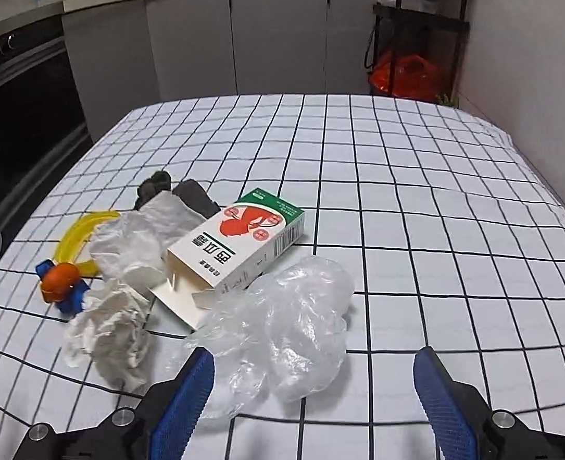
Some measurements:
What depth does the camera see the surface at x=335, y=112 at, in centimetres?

49 centimetres

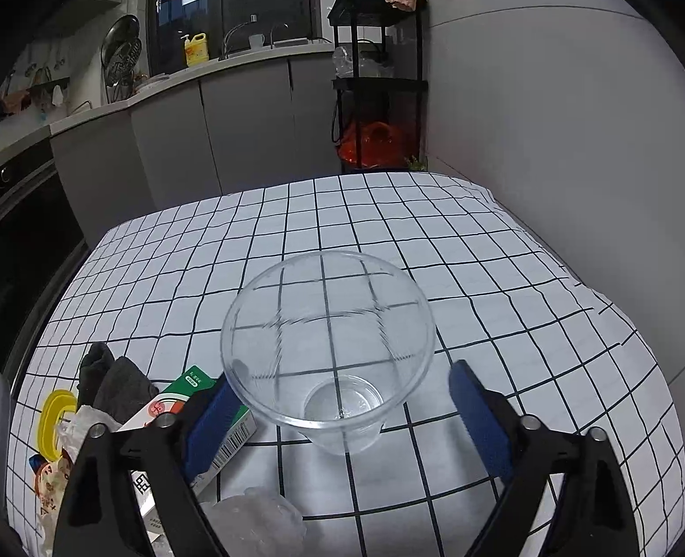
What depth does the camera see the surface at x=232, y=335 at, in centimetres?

9 centimetres

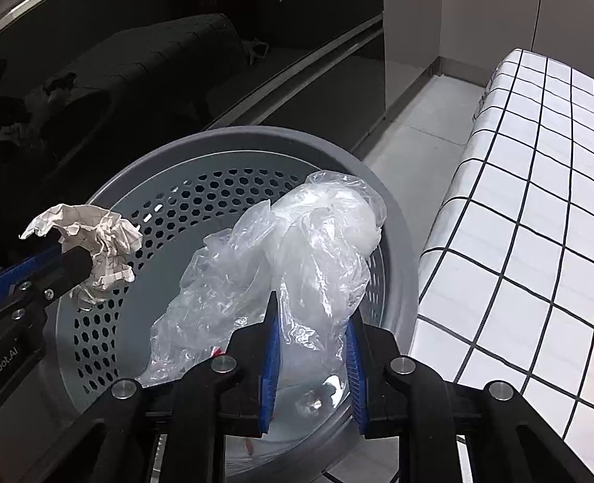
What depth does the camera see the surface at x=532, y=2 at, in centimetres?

60 centimetres

